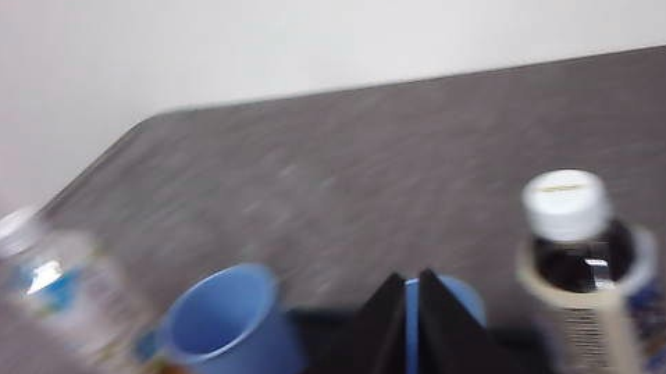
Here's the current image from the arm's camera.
Q: How much do the fingers need to go left or right to get in line with the bottle @ (x=66, y=284)? A rough figure will do.
A: Roughly 0.24m to the left.
Q: How far forward, along the gripper's axis, is the bottle @ (x=66, y=284) from the tips of the jaws? A rough figure will do.
A: About 0.27m.
